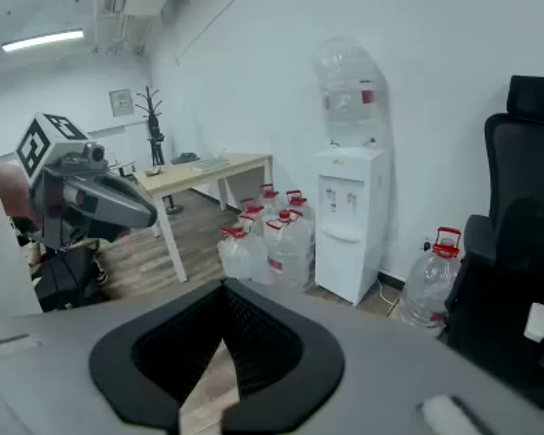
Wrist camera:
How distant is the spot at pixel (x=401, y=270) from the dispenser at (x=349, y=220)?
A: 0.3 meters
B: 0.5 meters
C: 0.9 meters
B
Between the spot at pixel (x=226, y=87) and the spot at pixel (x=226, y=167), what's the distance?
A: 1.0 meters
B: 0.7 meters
A
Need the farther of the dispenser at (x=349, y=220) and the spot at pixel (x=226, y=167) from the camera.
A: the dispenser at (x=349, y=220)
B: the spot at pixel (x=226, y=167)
B
